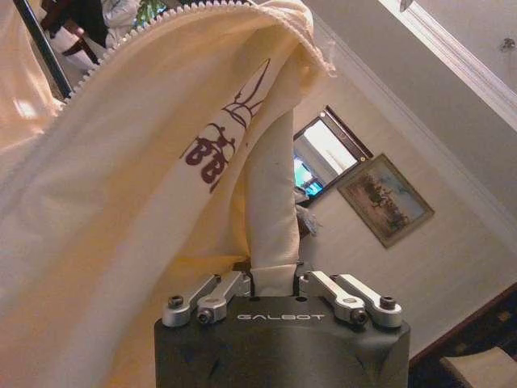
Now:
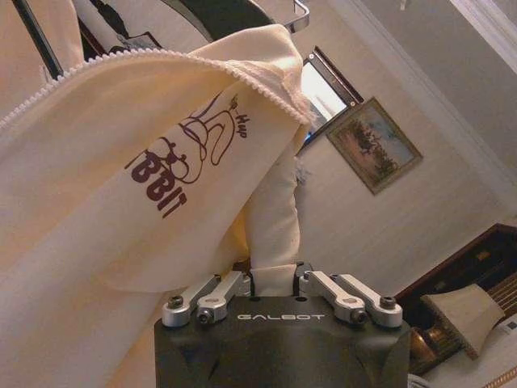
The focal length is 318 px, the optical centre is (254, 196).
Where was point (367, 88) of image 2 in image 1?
[377, 144]
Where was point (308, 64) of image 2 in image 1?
[320, 121]
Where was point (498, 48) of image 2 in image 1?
[500, 112]
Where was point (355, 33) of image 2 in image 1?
[363, 95]
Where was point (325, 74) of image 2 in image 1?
[336, 131]
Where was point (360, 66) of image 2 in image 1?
[369, 124]
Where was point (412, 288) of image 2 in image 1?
[430, 349]
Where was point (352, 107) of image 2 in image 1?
[362, 162]
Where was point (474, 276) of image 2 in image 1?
[497, 340]
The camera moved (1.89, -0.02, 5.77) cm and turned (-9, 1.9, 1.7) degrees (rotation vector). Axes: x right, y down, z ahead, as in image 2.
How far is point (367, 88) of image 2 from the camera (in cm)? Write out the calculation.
In image 1: (377, 144)
Lens distortion: small
Without the rotation = (377, 144) rotated by (9, -1.9, -1.7) degrees = (367, 88)
Shift in x = 367 − 367 = 0 px, too small to triangulate
Depth ≈ 330.0 cm
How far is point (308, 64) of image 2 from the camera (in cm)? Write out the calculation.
In image 1: (320, 121)
Lens distortion: small
Without the rotation = (320, 121) rotated by (9, -1.9, -1.7) degrees = (309, 65)
Shift in x = 309 − 308 = 1 px, too small to triangulate
Depth ≈ 327.2 cm
